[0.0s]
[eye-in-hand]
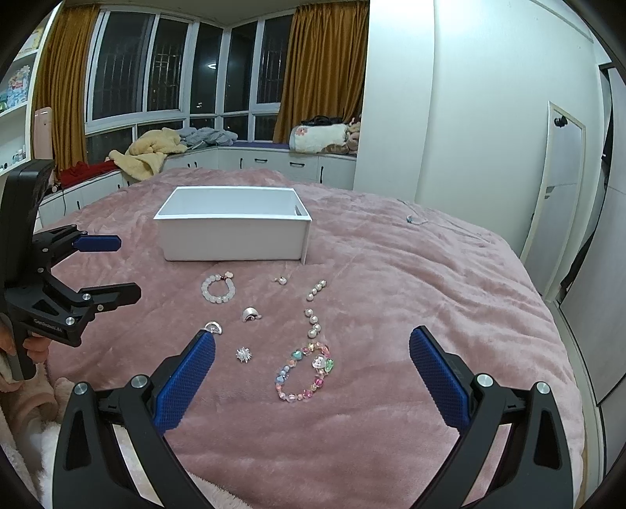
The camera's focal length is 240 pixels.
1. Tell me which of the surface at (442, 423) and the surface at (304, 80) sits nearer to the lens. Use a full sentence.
When the surface at (442, 423) and the surface at (304, 80) are compared by distance to the camera, the closer is the surface at (442, 423).
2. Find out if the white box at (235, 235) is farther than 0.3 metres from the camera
Yes.
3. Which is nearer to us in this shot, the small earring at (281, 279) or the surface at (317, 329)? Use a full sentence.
From the camera's viewpoint, the closer of the small earring at (281, 279) and the surface at (317, 329) is the surface at (317, 329).
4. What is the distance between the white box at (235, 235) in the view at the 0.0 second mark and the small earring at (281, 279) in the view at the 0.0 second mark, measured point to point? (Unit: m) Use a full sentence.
The actual distance between the white box at (235, 235) in the view at the 0.0 second mark and the small earring at (281, 279) in the view at the 0.0 second mark is close to 0.115 metres.
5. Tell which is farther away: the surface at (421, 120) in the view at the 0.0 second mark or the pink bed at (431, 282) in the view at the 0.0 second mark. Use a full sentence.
Of the surface at (421, 120) in the view at the 0.0 second mark and the pink bed at (431, 282) in the view at the 0.0 second mark, the camera is farther from the surface at (421, 120) in the view at the 0.0 second mark.
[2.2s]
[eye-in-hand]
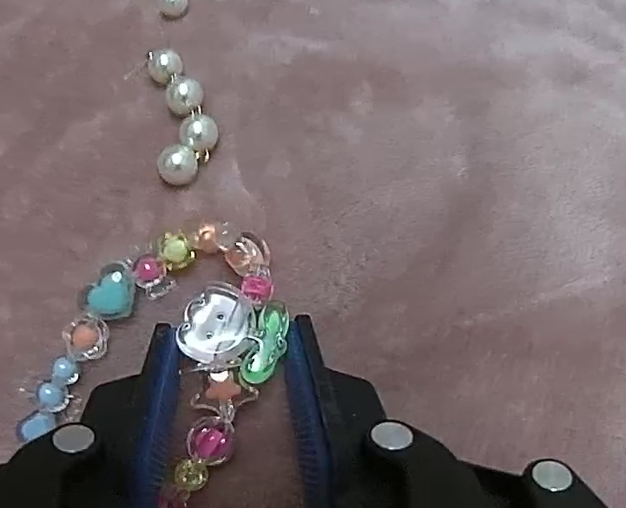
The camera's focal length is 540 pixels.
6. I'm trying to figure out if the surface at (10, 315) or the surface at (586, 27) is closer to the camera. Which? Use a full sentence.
Measured from the camera, the closer of the surface at (10, 315) and the surface at (586, 27) is the surface at (10, 315).
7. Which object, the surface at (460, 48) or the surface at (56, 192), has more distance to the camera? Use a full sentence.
Of the surface at (460, 48) and the surface at (56, 192), the one with the larger depth is the surface at (460, 48).
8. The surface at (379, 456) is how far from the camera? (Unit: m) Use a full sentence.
The surface at (379, 456) appears at a camera distance of 0.079 metres.
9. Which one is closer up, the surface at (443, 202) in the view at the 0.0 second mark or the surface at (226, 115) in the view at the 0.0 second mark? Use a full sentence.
Between the surface at (443, 202) in the view at the 0.0 second mark and the surface at (226, 115) in the view at the 0.0 second mark, the one that comes first in depth is the surface at (443, 202) in the view at the 0.0 second mark.
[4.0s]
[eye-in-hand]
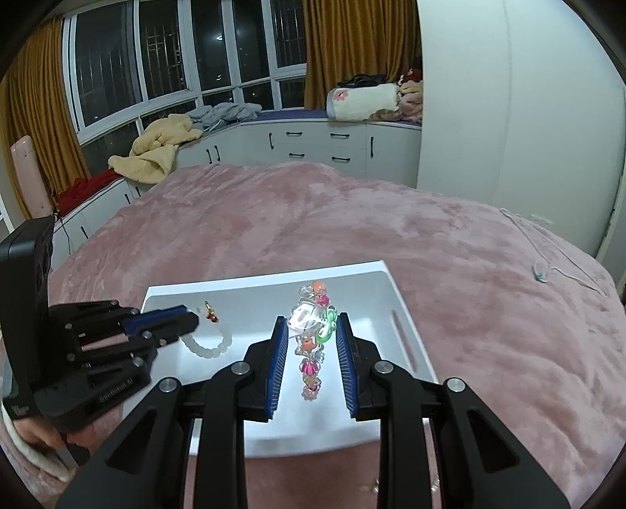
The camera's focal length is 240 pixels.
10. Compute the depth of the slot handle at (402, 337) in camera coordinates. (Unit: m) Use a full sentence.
From where the picture was taken, the slot handle at (402, 337) is about 0.232 metres away.
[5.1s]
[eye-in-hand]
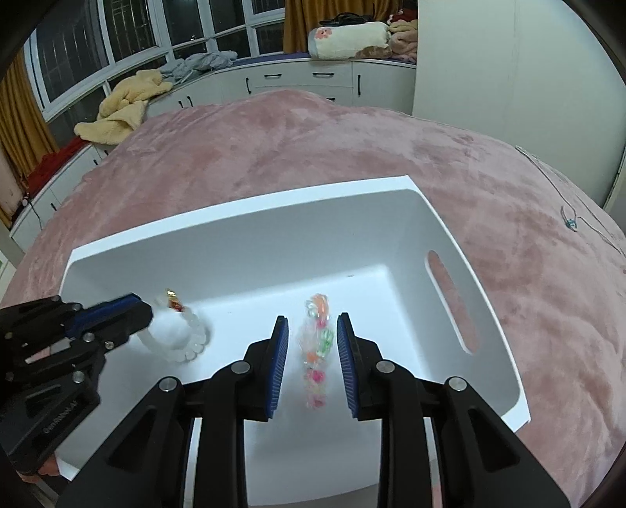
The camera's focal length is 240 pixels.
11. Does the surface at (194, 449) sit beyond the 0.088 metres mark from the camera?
Yes.
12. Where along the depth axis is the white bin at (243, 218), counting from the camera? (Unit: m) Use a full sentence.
Seen from the camera, the white bin at (243, 218) lies at a depth of 0.146 metres.
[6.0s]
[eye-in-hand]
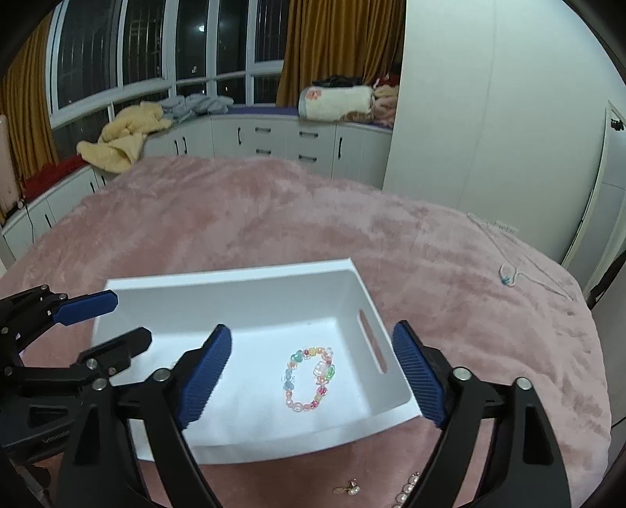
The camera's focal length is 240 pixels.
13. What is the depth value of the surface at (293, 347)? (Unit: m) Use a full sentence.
The surface at (293, 347) sits 0.289 metres from the camera.
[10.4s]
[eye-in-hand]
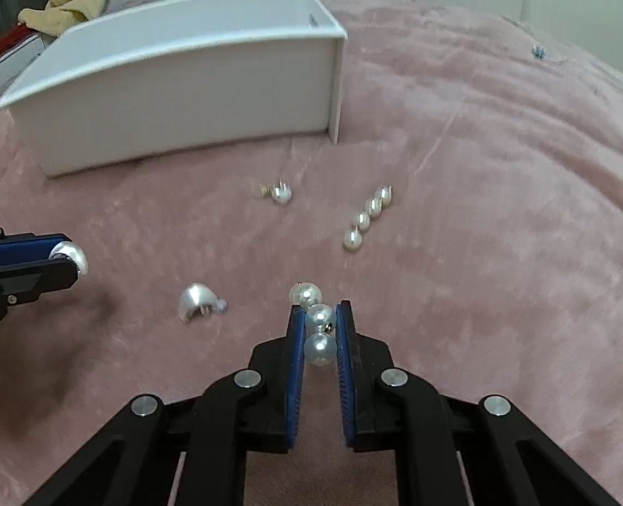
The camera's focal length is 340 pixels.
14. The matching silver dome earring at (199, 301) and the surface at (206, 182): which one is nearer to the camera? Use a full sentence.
Of the two, the matching silver dome earring at (199, 301) and the surface at (206, 182), the one nearest the camera is the matching silver dome earring at (199, 301).
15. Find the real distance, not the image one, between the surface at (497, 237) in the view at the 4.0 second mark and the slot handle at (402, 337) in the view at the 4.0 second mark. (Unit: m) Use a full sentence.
In the real scene, the surface at (497, 237) in the view at the 4.0 second mark and the slot handle at (402, 337) in the view at the 4.0 second mark are separated by 0.366 metres, point to point.
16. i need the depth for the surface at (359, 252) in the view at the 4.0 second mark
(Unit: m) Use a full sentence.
From the lens, the surface at (359, 252) in the view at the 4.0 second mark is about 0.408 metres away.
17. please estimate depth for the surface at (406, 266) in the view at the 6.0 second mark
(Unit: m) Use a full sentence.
The surface at (406, 266) in the view at the 6.0 second mark is at a depth of 0.399 metres.
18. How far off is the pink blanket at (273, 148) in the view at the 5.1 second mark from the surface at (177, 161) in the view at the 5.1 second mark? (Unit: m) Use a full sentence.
Going straight from the surface at (177, 161) in the view at the 5.1 second mark to the pink blanket at (273, 148) in the view at the 5.1 second mark covers 0.159 metres.
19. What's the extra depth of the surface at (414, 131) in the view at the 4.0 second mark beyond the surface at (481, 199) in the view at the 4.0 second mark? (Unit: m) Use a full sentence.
Subtracting the depth of the surface at (481, 199) in the view at the 4.0 second mark from that of the surface at (414, 131) in the view at the 4.0 second mark gives 0.228 metres.
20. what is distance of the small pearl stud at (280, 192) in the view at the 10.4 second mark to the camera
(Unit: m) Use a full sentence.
The distance between the lens and the small pearl stud at (280, 192) in the view at the 10.4 second mark is 0.224 metres.
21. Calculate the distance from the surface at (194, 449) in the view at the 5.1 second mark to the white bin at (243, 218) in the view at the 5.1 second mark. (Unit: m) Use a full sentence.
From the surface at (194, 449) in the view at the 5.1 second mark to the white bin at (243, 218) in the view at the 5.1 second mark it is 0.193 metres.
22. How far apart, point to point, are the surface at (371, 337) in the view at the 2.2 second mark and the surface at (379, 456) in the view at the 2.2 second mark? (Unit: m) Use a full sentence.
The distance separating the surface at (371, 337) in the view at the 2.2 second mark and the surface at (379, 456) in the view at the 2.2 second mark is roughly 0.052 metres.
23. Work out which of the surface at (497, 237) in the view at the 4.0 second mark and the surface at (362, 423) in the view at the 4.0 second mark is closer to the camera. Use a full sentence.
Checking the surface at (497, 237) in the view at the 4.0 second mark against the surface at (362, 423) in the view at the 4.0 second mark, the one with less depth is the surface at (362, 423) in the view at the 4.0 second mark.
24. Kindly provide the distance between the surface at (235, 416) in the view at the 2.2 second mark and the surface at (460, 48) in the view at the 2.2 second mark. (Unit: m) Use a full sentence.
From the surface at (235, 416) in the view at the 2.2 second mark to the surface at (460, 48) in the view at the 2.2 second mark it is 0.139 metres.
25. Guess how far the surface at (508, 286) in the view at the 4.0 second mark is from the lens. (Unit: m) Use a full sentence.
From the look of it, the surface at (508, 286) in the view at the 4.0 second mark is 0.310 metres from the camera.
